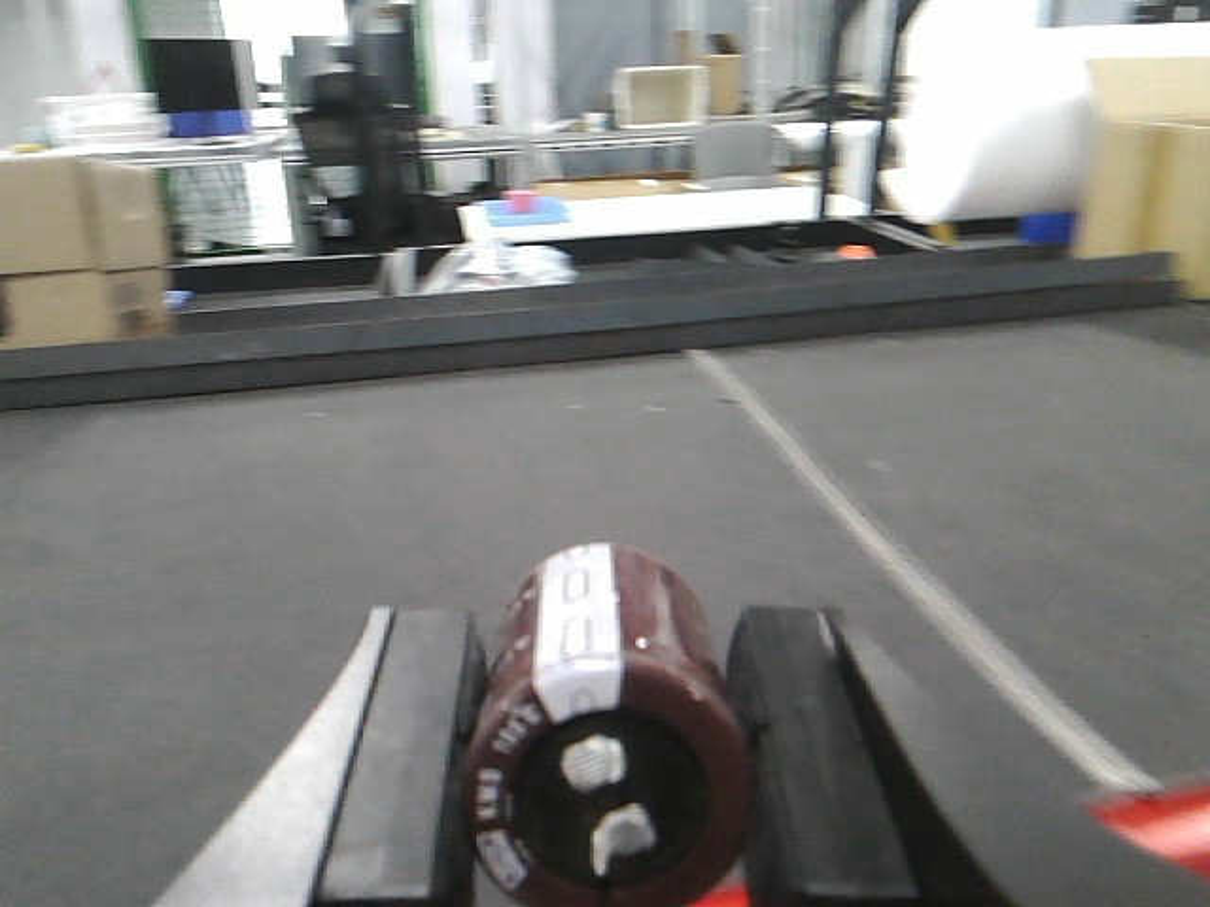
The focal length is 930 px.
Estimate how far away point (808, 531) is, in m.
0.803
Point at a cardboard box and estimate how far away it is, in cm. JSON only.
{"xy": [78, 212], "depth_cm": 115.1}
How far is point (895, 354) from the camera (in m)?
1.254
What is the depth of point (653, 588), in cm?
11.4
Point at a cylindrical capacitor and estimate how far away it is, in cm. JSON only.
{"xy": [607, 760], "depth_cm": 9.7}
